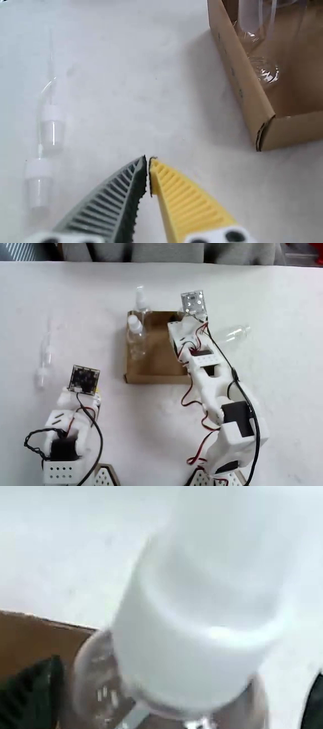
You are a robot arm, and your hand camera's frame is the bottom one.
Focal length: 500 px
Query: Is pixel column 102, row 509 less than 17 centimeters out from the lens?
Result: Nope
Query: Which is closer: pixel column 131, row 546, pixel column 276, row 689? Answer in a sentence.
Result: Pixel column 276, row 689 is closer to the camera.
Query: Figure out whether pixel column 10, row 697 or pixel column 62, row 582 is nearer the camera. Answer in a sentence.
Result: Pixel column 10, row 697 is closer.
